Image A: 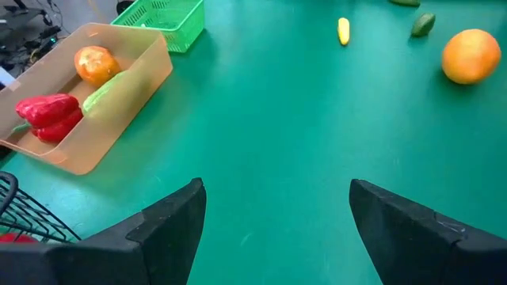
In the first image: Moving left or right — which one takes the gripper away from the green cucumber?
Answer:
Left
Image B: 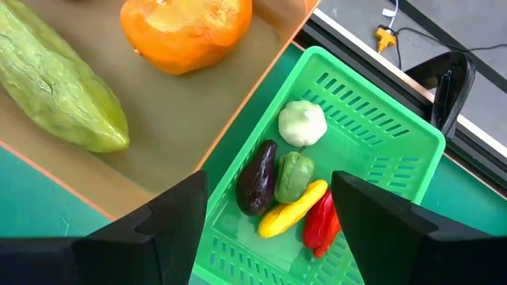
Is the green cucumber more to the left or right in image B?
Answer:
Left
